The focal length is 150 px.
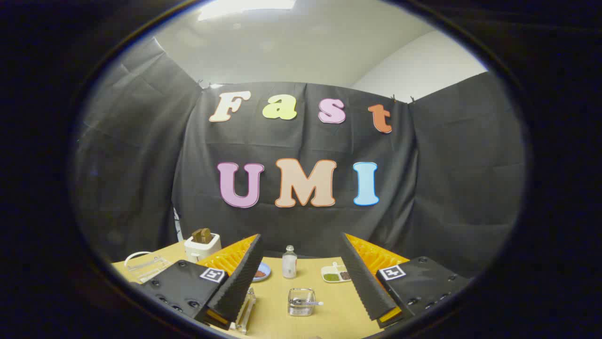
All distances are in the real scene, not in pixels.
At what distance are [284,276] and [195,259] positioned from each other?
39.0 cm

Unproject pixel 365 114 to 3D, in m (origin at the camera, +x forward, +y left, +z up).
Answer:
(1.060, -0.484, 0.550)

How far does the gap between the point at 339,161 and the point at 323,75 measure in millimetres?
2210

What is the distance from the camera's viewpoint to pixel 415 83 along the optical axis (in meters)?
0.97

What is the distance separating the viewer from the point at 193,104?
0.95 meters

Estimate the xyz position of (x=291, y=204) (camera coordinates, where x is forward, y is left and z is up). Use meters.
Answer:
(0.909, 0.072, -0.199)

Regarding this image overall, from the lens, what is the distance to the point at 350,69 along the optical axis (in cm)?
197.9

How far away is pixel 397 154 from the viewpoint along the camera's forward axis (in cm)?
100.5

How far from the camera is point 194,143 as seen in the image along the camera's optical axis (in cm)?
91.9

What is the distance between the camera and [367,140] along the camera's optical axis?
3.348 feet

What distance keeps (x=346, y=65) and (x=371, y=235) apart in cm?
276.9

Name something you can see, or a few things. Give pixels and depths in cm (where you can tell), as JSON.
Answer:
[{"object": "clear dish rack", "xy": [149, 267]}, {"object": "small metal basket", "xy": [301, 302]}, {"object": "white divided dish", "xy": [336, 274], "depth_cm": 56.5}, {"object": "small bottle", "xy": [289, 262], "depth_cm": 52.7}, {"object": "blue saucer", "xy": [262, 272], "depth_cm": 55.6}, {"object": "white toaster", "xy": [201, 248], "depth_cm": 44.9}]

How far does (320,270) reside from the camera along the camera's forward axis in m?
0.63

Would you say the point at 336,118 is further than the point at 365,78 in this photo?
No

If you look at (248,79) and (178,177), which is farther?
(248,79)

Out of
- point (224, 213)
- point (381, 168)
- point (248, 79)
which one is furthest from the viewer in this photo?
point (248, 79)

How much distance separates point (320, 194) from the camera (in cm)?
92.8

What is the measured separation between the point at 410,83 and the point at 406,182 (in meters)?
1.27
